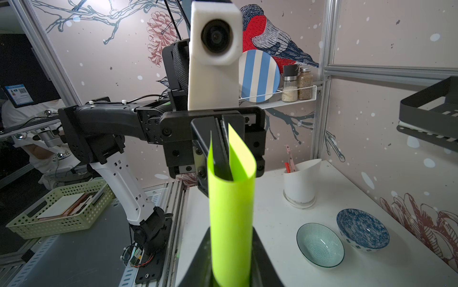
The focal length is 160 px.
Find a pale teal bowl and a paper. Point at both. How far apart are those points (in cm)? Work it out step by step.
Pale teal bowl: pixel (320, 245), depth: about 45.4 cm
Paper: pixel (229, 246), depth: about 5.7 cm
Gap in the image plane: about 35.0 cm
Depth gap = 45.4 - 5.7 = 39.7 cm
Total distance = sqrt(gap in the image plane^2 + depth gap^2) = sqrt(35.0^2 + 39.7^2) = 52.9 cm
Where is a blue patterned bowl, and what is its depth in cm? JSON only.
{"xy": [365, 232], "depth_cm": 48.0}
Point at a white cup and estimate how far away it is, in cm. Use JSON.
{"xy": [301, 180], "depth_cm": 54.3}
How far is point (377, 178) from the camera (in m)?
0.581
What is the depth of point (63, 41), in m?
0.547
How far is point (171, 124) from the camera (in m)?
0.139
